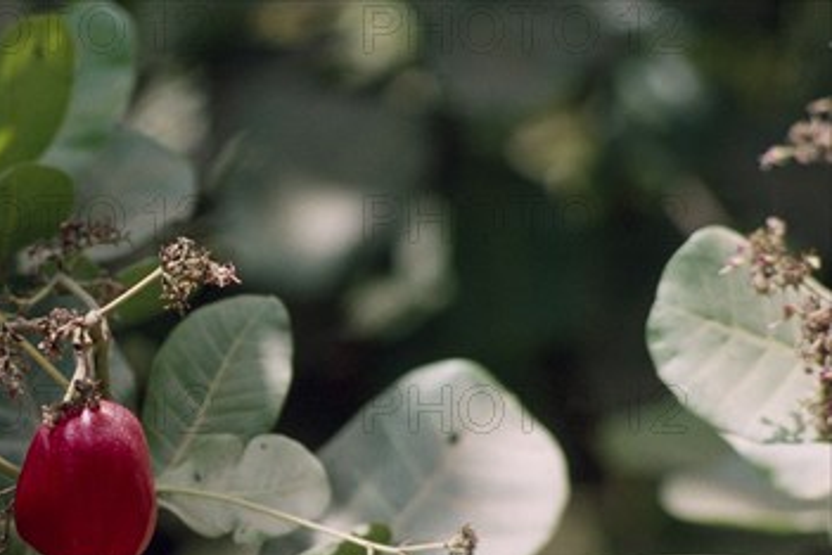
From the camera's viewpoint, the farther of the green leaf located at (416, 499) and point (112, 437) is the green leaf located at (416, 499).
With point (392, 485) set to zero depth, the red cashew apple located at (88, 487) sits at -255 millimetres.
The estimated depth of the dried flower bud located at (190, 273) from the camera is 996 millimetres.
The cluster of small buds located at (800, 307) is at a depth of 1142 millimetres.
